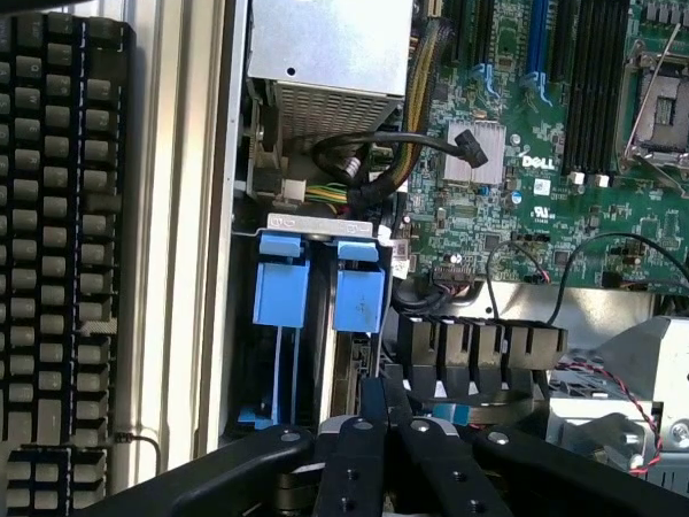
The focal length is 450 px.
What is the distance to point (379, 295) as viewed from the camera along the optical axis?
0.196 metres

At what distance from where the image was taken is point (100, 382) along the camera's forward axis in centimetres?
30.1

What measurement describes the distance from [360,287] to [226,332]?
5.8 cm

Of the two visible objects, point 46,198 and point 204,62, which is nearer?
point 46,198

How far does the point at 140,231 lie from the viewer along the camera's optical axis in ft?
1.081

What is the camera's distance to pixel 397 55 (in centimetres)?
17.9

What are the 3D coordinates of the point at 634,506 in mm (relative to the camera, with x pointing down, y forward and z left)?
(43, 77, -51)

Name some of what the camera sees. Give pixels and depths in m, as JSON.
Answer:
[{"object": "keyboard", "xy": [48, 215], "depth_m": 0.291}]

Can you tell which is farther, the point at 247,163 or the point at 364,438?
the point at 247,163

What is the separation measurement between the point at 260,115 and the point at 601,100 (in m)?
0.279

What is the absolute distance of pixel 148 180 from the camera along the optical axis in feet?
1.076

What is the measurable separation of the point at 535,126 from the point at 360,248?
0.755 ft

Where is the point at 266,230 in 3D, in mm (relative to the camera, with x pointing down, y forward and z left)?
(-12, 189, 32)

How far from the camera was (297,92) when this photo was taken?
7.35 inches

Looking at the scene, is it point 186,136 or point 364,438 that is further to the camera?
point 186,136

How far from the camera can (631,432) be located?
0.718 feet

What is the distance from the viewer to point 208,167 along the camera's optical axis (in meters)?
0.327

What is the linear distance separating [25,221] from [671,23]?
0.488 meters
